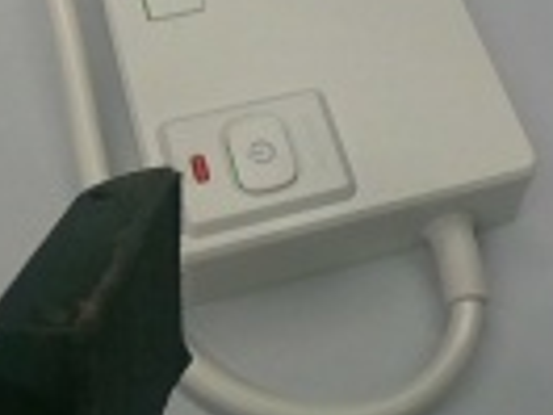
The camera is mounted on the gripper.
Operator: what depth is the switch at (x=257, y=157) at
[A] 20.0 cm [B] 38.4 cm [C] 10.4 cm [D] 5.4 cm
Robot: A
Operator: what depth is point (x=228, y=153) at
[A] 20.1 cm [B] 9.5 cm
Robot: A
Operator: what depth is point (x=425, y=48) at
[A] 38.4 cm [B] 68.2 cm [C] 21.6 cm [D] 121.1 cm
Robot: C
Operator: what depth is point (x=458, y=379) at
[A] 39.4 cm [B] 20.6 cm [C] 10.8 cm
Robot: B
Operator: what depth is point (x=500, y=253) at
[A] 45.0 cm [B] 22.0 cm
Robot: B
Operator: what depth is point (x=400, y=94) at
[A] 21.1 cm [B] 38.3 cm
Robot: A
